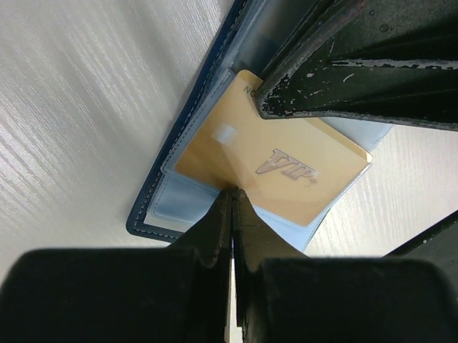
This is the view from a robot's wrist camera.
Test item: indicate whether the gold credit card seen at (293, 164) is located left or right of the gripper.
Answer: right
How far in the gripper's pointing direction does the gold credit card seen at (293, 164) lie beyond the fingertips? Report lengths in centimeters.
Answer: 1cm
